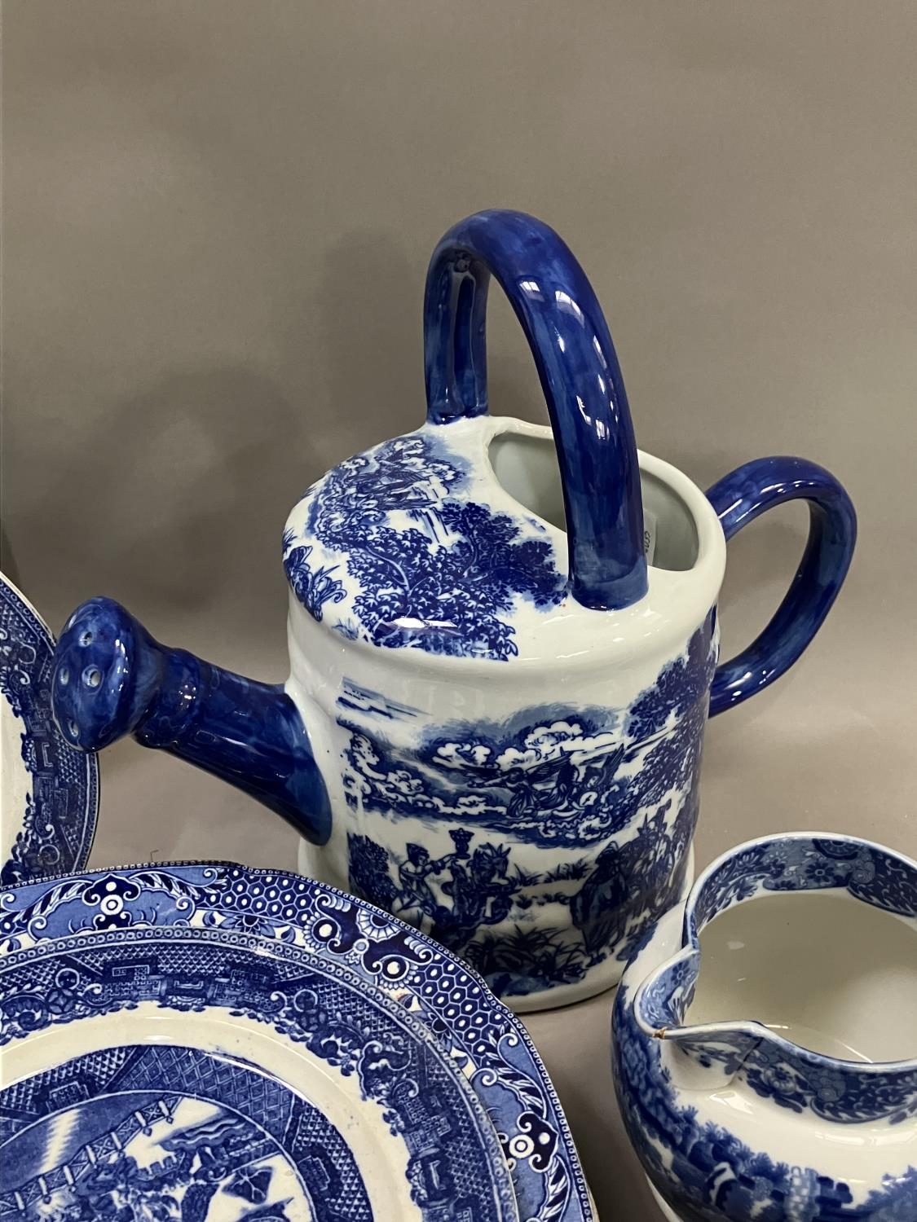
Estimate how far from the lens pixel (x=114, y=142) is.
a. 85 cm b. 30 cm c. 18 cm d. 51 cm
a.
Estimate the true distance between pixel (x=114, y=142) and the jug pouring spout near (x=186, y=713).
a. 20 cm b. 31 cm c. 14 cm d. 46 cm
b.
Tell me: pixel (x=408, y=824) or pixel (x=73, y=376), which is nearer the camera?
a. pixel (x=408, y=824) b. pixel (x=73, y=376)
a.
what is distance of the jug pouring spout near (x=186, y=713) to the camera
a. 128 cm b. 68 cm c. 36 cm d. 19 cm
b.
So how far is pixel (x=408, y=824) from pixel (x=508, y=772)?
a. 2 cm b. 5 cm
b.
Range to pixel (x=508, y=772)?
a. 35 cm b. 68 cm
b.
